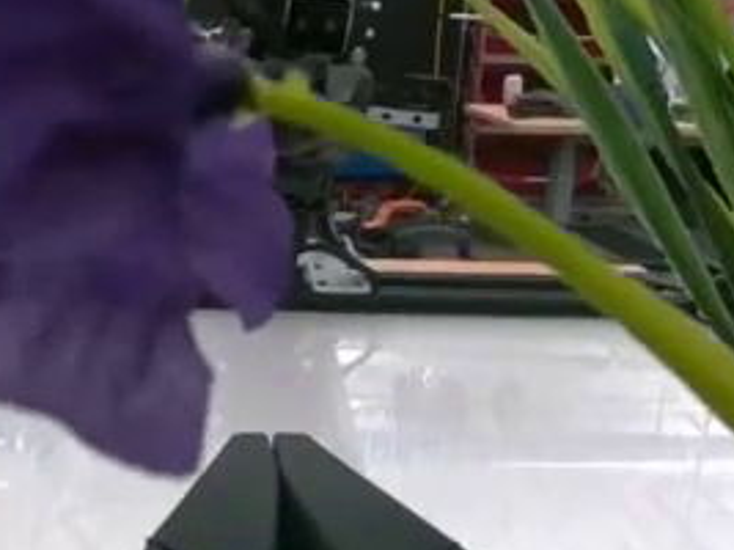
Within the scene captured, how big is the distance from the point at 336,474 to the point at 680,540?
1.378 ft

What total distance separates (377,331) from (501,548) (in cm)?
30.7

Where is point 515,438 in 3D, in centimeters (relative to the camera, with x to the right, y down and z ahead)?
(8.6, 9.9, 55.8)

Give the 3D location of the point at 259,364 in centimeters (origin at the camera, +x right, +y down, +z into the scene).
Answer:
(-7.9, 6.5, 63.9)

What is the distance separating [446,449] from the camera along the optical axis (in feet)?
1.759

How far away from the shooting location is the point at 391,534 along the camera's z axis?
7.7 centimetres

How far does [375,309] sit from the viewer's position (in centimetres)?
77.9

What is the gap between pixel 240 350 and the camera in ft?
2.167

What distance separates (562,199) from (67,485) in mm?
3222

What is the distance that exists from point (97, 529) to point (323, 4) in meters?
0.362

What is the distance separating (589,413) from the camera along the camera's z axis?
0.606 m

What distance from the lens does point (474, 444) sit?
548 mm

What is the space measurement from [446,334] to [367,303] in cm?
7.6

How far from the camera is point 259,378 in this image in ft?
2.023

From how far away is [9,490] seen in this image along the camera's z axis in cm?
43.6

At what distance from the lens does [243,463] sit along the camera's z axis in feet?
0.303

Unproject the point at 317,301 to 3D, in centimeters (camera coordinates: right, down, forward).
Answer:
(-4.5, 2.3, 76.9)
